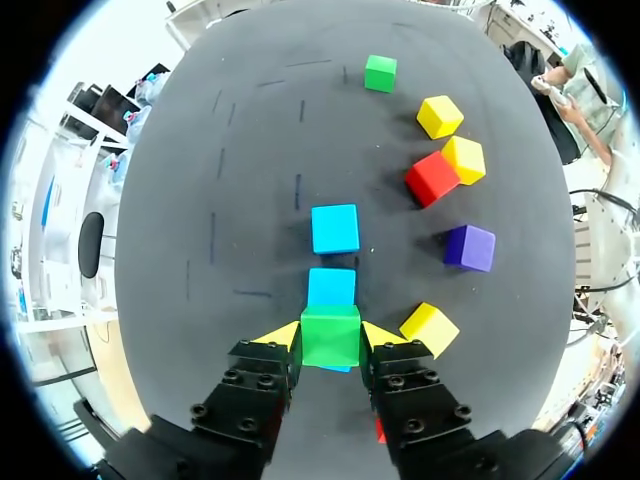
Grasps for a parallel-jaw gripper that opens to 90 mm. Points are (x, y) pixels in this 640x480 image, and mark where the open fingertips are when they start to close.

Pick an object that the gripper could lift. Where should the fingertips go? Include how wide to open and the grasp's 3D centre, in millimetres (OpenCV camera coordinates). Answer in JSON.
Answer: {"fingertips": [[461, 282], [470, 222]], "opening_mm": 52, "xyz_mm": [114, 6, 149]}

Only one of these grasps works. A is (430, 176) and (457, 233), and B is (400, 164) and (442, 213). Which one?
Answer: B

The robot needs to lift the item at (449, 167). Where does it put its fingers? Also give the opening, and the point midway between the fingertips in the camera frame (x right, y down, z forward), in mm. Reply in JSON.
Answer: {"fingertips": [[407, 157], [448, 212]], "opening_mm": 58, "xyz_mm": [82, -51, 157]}

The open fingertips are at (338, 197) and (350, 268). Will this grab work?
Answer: Yes

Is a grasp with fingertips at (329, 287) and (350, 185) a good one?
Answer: Yes

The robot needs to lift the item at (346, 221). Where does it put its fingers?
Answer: [[302, 236], [371, 230]]

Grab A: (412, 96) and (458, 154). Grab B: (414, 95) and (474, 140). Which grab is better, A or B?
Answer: B

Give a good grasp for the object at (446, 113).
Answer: [[404, 116], [465, 136]]

